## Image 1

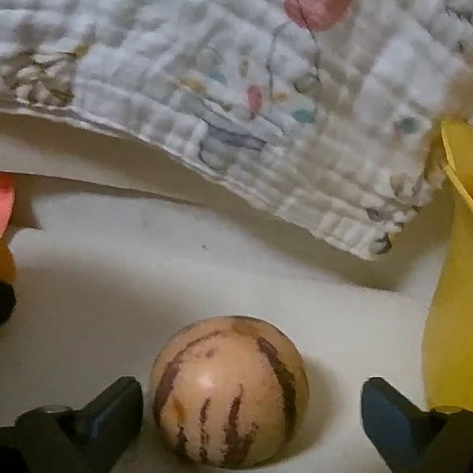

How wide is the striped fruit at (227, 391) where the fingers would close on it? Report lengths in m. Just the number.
0.050
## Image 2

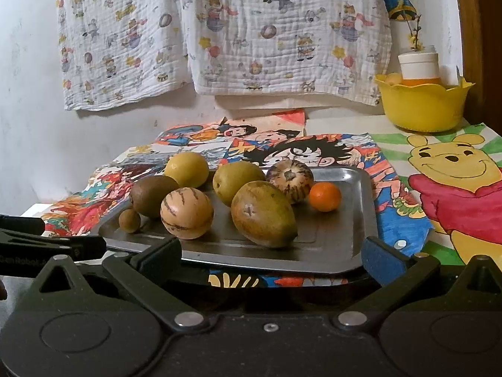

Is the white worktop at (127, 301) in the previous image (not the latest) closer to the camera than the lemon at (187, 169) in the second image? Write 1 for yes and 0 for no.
1
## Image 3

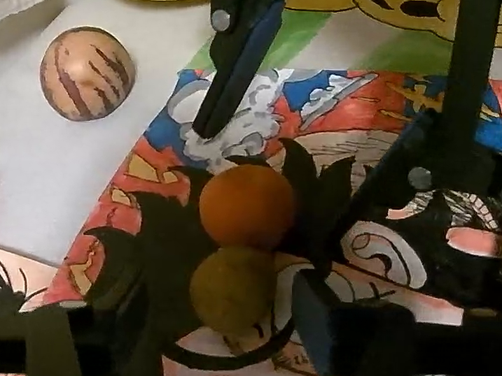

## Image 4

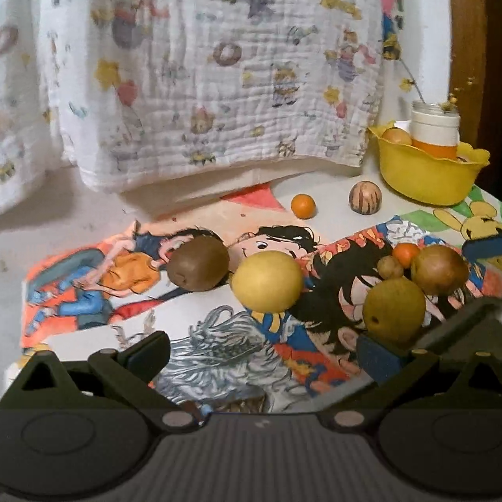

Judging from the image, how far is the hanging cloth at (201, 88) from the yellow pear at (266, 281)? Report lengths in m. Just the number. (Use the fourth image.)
0.233
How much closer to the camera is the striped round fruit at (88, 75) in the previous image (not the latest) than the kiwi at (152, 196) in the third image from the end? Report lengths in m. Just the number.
0.047
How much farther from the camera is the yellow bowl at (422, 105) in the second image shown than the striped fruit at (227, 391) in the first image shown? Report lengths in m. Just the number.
0.295
